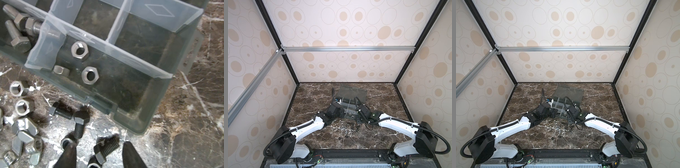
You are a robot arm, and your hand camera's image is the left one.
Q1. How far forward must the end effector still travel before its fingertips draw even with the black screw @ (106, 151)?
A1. 4.7 cm

